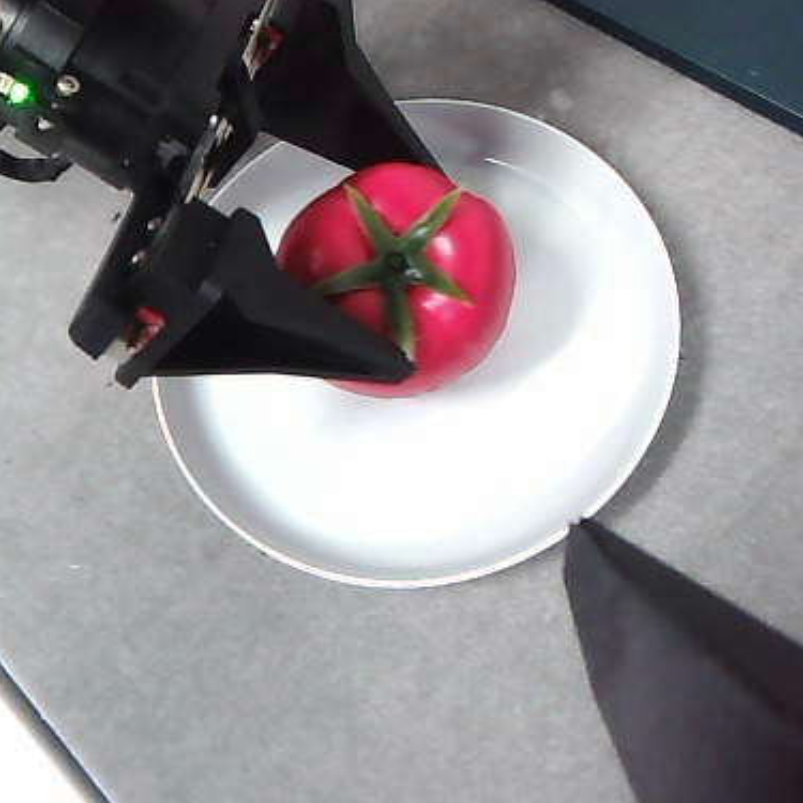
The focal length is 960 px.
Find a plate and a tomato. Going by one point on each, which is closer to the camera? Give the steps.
Plate: pixel (457, 482), depth ~ 32.7 cm
Tomato: pixel (399, 247), depth ~ 28.5 cm
Compare the depths: 28.5 < 32.7
Answer: tomato
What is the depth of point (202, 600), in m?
0.339
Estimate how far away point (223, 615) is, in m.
0.335
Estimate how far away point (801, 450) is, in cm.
30.5
